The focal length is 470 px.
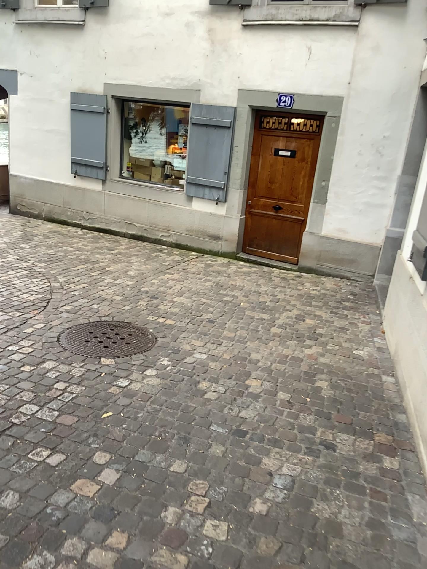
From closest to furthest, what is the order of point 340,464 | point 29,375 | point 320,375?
point 340,464, point 29,375, point 320,375

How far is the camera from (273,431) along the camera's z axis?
8.39 ft

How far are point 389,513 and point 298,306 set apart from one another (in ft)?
9.44

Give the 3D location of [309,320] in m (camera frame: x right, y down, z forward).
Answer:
(0.90, 0.39, 4.43)

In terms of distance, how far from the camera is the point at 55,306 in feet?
13.6

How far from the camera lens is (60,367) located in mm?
3078

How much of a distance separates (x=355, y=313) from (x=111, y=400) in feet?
9.55

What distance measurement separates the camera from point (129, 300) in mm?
4531

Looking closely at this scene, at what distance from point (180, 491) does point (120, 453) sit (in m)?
0.39

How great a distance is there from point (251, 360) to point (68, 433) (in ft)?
4.91

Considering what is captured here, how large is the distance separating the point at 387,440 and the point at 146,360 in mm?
1629

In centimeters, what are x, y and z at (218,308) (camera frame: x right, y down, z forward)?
(5, 29, 451)

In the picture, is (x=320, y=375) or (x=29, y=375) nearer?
(x=29, y=375)

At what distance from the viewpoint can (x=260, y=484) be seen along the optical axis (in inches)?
83.3

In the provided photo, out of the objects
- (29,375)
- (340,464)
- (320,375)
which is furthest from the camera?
(320,375)

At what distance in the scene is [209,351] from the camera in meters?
3.57

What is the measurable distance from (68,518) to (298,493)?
0.96 meters

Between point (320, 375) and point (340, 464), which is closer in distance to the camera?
point (340, 464)

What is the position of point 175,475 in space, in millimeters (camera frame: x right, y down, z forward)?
(-166, 888, 2127)

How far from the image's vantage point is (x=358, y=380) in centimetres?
328

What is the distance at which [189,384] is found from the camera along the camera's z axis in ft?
9.90

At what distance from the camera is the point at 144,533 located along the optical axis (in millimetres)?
1774
